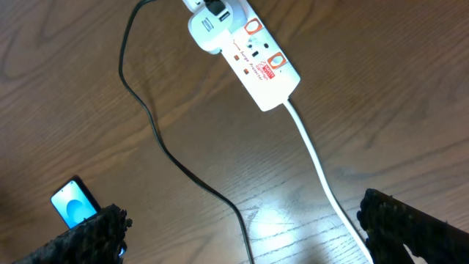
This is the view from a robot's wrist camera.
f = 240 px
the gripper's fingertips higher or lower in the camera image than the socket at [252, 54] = lower
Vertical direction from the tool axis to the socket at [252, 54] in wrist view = up
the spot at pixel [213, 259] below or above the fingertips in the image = below
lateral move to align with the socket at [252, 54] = 1 in right
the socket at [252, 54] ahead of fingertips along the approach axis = 10 in
